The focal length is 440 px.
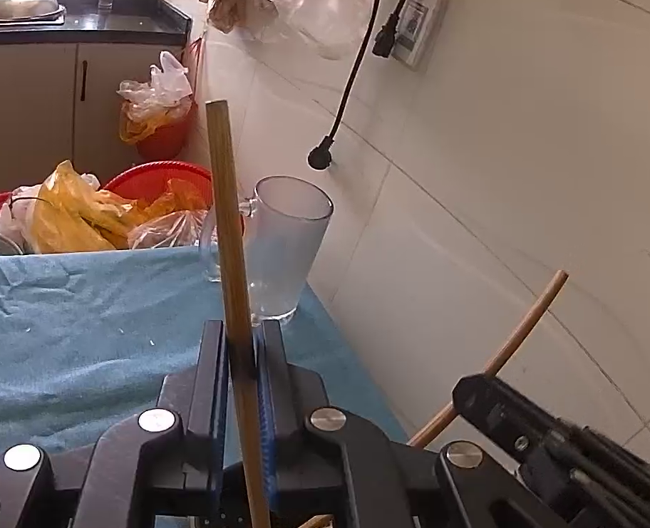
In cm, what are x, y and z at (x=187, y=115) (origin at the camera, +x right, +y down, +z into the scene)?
(-37.6, -41.2, 112.4)

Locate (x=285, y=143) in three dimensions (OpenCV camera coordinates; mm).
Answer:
(-70, -222, 788)

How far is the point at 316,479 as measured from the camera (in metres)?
0.073

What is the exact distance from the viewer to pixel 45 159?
1165mm

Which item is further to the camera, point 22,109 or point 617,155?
point 22,109

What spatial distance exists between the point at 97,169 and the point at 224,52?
0.645 m

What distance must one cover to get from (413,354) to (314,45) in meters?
0.437

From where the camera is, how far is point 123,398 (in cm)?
34.9

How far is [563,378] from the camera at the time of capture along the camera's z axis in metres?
0.396

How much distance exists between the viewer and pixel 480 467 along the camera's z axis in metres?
0.071

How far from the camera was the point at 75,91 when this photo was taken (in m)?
1.084

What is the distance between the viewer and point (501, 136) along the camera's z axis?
43.0 cm

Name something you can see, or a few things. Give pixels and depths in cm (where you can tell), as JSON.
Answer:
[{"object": "wooden chopstick", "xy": [229, 231], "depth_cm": 10.0}, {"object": "tiled wall", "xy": [567, 174], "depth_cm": 37.4}, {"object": "clear glass mug", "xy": [282, 252]}]

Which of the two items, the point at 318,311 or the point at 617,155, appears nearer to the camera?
the point at 617,155

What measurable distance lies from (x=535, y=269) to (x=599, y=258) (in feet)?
0.249

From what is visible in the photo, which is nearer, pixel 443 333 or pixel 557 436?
pixel 557 436

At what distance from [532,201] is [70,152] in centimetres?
132.6

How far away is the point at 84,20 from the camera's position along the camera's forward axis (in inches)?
41.95
